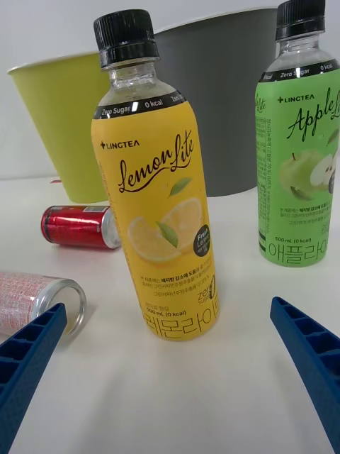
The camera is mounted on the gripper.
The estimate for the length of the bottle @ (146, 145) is 20 centimeters.
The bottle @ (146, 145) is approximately 6 centimeters in width.
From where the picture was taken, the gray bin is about 34 centimeters away.
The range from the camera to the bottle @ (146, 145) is 14 centimeters.
